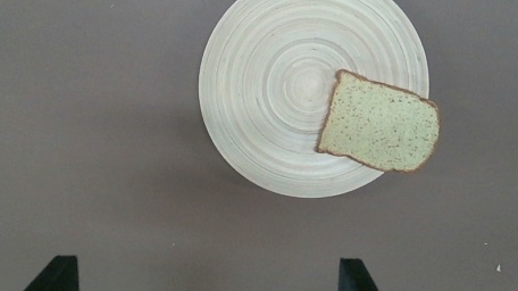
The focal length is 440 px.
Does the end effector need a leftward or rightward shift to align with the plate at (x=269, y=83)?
Right, I think.
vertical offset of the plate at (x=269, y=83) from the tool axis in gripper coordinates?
It's 47 millimeters up in the gripper's frame.
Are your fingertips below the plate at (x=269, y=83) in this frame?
Yes.
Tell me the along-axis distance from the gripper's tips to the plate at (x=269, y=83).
440 millimeters more.
